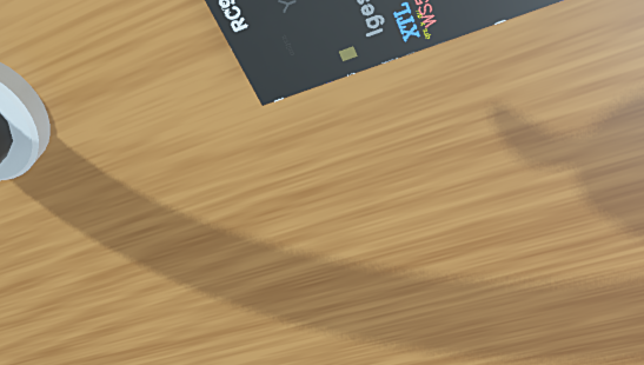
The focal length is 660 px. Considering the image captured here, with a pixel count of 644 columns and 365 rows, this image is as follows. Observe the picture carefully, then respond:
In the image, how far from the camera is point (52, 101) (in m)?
0.443

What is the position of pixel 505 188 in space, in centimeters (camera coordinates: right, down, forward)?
(12.4, 0.4, 44.1)

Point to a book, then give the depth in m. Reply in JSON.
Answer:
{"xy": [362, 1], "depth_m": 0.349}

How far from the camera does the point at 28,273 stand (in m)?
0.543

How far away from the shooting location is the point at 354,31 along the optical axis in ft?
1.179

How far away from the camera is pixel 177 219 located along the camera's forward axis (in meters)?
0.490

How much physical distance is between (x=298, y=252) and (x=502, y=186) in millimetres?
158

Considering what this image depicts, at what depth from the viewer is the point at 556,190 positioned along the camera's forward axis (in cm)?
43.7

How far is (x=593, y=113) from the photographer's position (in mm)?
402

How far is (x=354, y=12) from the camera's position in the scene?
13.91 inches

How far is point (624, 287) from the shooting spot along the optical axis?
1.573ft

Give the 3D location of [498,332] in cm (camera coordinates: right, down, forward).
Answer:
(14.1, 12.0, 52.1)
